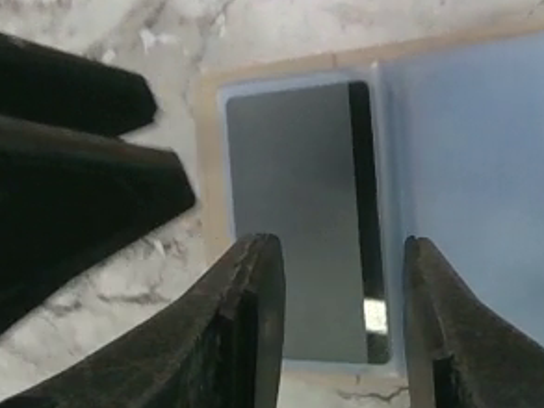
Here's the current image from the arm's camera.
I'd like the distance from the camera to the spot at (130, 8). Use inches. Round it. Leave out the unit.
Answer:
12
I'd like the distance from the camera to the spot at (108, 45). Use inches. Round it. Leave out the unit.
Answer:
12
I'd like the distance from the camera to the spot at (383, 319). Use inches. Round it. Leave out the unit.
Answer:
10
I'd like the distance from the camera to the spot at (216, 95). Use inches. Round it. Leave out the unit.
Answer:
11
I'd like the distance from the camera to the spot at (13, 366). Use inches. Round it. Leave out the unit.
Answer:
14
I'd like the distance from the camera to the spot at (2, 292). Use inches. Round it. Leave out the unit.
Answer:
6
